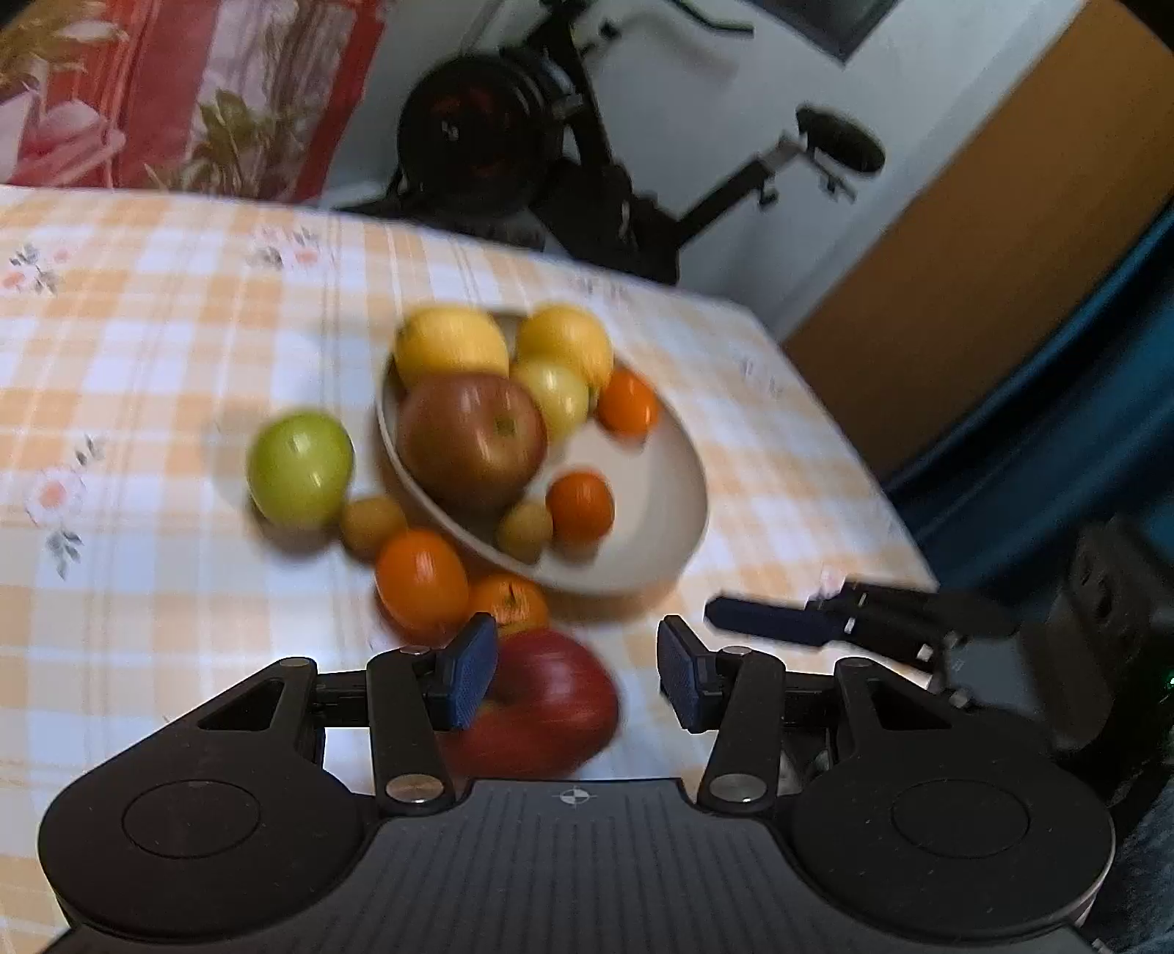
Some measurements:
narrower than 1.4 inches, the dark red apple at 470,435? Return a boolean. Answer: false
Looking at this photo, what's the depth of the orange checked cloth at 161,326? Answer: about 8.7 inches
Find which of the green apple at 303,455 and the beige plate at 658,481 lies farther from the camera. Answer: the beige plate
